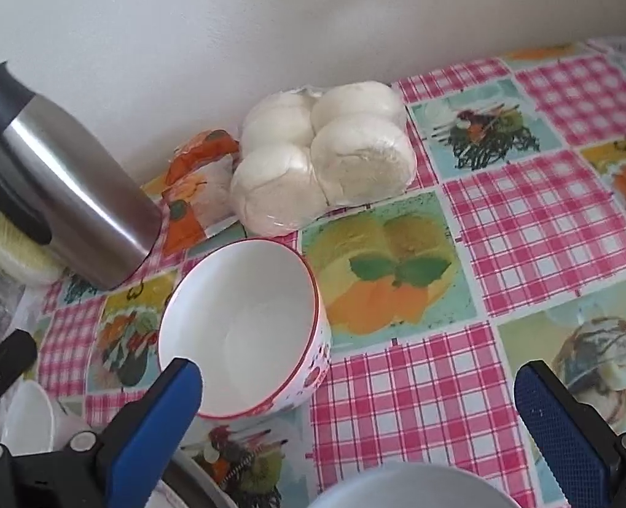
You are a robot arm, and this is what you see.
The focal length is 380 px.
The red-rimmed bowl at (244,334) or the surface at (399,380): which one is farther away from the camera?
red-rimmed bowl at (244,334)

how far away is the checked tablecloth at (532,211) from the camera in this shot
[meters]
0.239

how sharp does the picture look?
a bit soft and grainy

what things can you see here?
there's a metal jug, a pack of white buns, an orange and clear packet, some white bowls and a patterned tablecloth, with gripper fingers at the edges.

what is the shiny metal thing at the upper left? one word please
jug

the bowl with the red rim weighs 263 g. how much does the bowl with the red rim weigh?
263 g

